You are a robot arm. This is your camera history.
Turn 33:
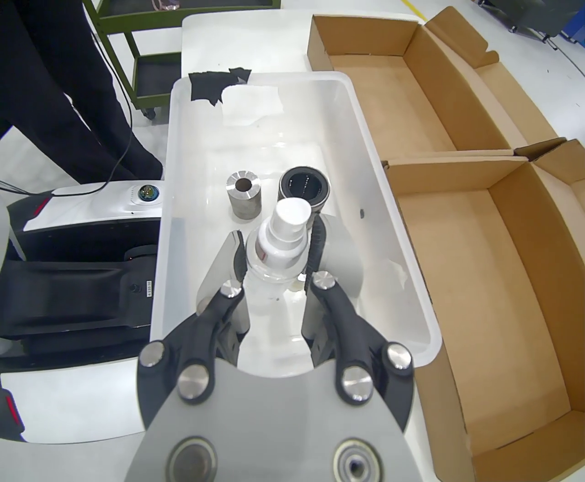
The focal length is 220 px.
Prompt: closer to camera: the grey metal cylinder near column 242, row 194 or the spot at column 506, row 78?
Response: The grey metal cylinder near column 242, row 194

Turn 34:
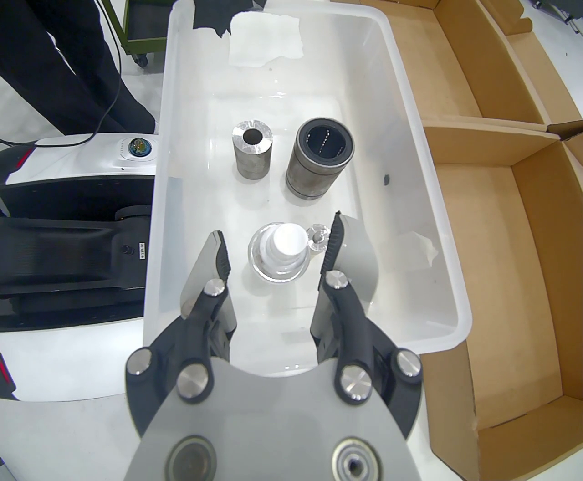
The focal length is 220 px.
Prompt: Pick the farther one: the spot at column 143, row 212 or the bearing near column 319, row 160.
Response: The spot at column 143, row 212

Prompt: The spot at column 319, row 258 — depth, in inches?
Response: 9.3 in

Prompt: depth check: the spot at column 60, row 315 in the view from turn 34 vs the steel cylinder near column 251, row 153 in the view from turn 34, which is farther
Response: The spot at column 60, row 315 in the view from turn 34

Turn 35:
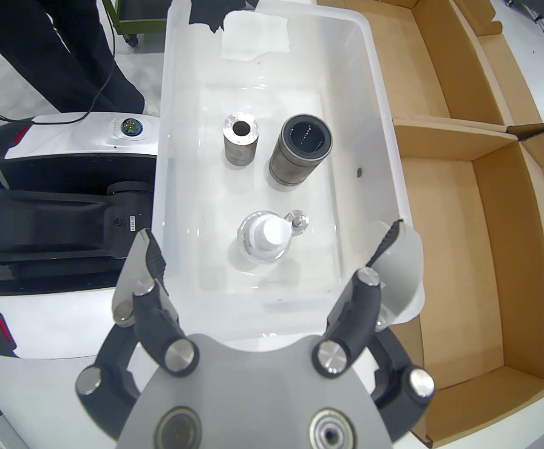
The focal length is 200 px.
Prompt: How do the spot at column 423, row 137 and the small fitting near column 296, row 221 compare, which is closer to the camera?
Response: The small fitting near column 296, row 221

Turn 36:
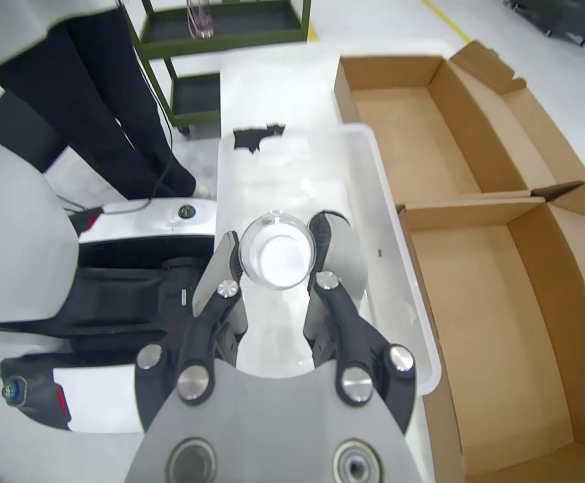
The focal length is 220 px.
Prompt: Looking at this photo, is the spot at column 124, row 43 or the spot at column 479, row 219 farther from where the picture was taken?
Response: The spot at column 124, row 43

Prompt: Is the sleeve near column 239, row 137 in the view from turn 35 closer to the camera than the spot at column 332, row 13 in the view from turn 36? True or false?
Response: True

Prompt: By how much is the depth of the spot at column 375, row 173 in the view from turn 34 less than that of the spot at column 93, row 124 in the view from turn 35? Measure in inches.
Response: 9.9 in

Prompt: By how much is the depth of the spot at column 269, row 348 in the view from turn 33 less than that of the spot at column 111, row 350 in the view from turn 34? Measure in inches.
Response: 6.5 in

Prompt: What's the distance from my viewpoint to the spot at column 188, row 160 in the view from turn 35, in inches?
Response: 9.8 in

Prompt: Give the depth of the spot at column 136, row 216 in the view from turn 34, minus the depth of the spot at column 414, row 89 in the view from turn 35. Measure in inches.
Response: 9.7 in

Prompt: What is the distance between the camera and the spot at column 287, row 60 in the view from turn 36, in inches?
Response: 19.6 in

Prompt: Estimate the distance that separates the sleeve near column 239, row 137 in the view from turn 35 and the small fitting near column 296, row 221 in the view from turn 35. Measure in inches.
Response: 4.1 in

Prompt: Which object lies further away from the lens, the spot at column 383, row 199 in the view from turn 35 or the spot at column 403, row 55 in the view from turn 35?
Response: The spot at column 403, row 55 in the view from turn 35

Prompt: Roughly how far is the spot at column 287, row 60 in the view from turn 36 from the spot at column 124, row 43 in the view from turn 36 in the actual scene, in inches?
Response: 16.1 in

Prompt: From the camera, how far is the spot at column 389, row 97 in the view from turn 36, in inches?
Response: 17.0 in

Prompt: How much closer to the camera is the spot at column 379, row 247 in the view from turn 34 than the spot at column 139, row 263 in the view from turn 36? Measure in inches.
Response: 18.0 in

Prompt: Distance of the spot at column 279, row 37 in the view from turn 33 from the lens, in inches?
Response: 17.1 in

